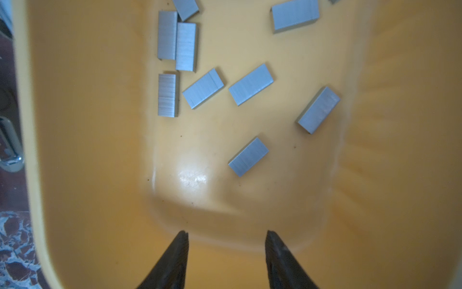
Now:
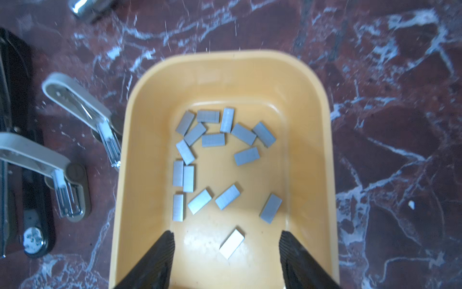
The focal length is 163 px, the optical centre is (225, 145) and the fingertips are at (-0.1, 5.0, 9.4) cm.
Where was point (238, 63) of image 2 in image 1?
out of view
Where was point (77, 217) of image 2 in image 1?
[15, 165]
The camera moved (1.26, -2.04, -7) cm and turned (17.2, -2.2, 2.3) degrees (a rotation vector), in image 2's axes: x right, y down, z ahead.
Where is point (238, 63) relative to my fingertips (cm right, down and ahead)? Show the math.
In image 1: out of view, so can't triangulate
Estimated depth ~ 14.1 cm
Right of the camera ~ 1.2 cm
Down from the camera ~ -6.7 cm
Offset = (right, down, depth) - fingertips = (1.2, -6.7, 14.1) - (-0.1, 5.0, 9.4) = (1.3, -11.7, 4.7) cm
Would closing now pinch that exact spot? no
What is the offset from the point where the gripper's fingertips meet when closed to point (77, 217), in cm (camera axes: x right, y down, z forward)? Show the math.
In image 1: (15, 165)
Lens distortion: small
Corrected for the turn = (15, 165) rotated by (-17.2, 2.2, -2.3) degrees = (15, 225)
Parallax in x = 15 - 77 = -62 px
Pixels from centre = 15 - 225 = -210 px
Depth = (focal length * move right - pixels from centre * move ahead) / parallax = (163 * 1.26 - (-210) * (-7)) / (-62) = (205.38 - 1470) / (-62) = -1264.62 / (-62) = 20.4 cm
Right of the camera ~ -18.5 cm
Down from the camera ~ 8.4 cm
Offset = (right, down, depth) - fingertips = (-18.5, 8.4, 20.4) - (-0.1, 5.0, 9.4) = (-18.4, 3.4, 11.0) cm
Would closing now pinch that exact spot? no
